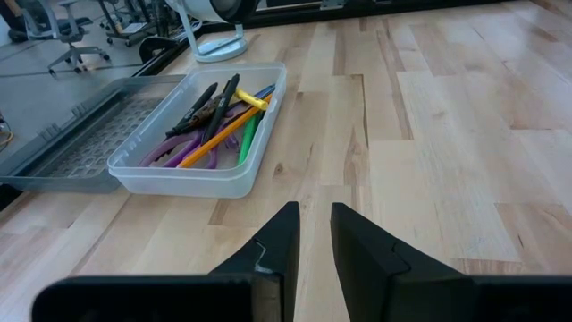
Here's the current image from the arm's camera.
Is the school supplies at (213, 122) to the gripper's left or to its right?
left

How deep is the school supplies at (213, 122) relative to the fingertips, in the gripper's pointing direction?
about 0.204 metres

